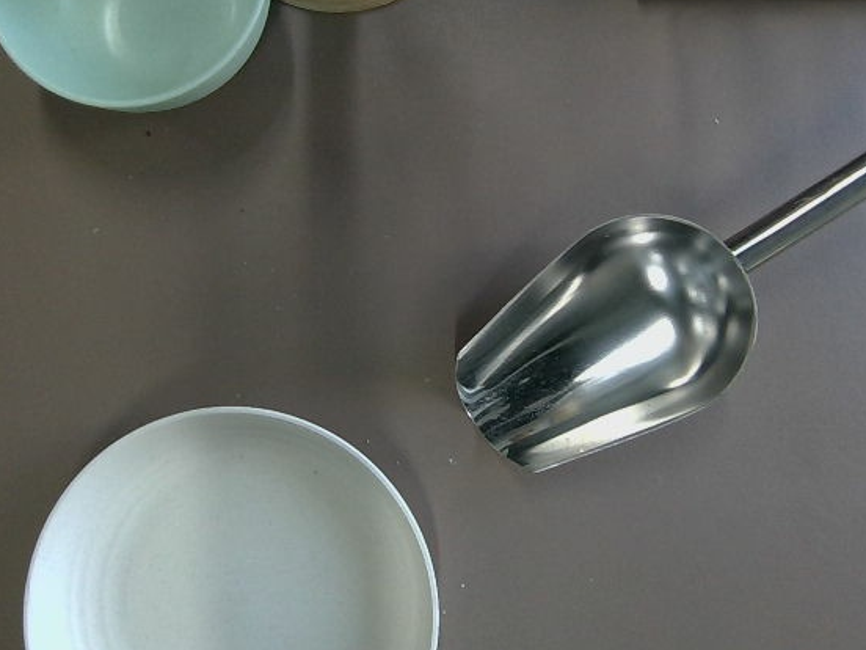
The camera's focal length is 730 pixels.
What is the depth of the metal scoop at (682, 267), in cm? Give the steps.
Actual span ≈ 8.0 cm
Opposite edges: (640, 215), (749, 349)
Span in the image = √((749 - 640)² + (349 - 215)²) = 173 px
Depth = focal length × actual span / span in the image = 730 × 8.0 / 173 = 33.8 cm
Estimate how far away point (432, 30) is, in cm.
38.9
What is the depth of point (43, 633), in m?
0.35
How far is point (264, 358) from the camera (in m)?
0.38
